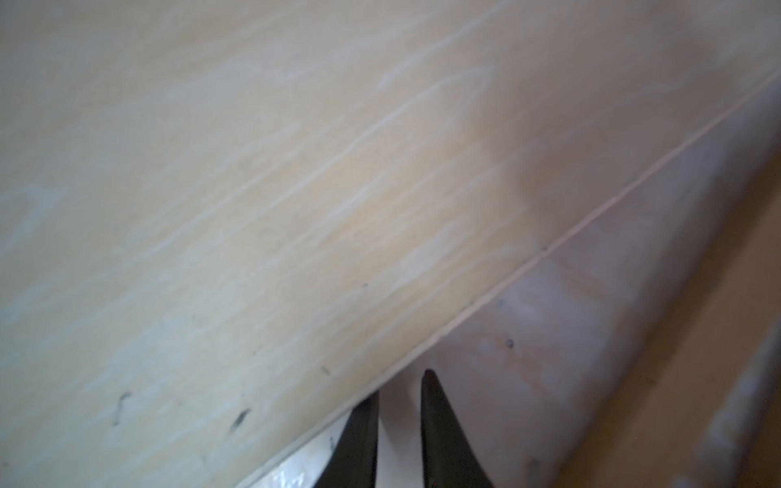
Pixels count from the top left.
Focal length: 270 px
Tell me how to nudge the arm so it's aiming right at the top board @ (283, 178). 3.3 cm to the left; 6.7 cm up
Distance from the jaw tips to the top board along the approach axis? 1.7 cm
